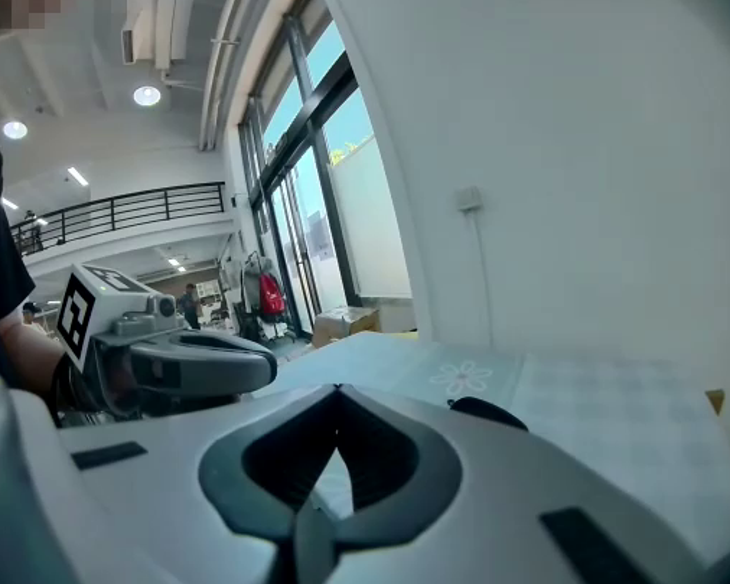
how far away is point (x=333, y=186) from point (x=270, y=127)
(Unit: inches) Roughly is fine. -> Around 90 in
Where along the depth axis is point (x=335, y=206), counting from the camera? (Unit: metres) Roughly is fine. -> Around 1.95 m
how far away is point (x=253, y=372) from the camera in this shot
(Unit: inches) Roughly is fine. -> Around 5 in
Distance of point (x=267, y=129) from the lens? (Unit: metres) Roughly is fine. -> Around 2.89 m
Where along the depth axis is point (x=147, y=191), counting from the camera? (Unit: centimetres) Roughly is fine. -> Around 297 cm
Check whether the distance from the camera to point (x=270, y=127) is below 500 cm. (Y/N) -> Y
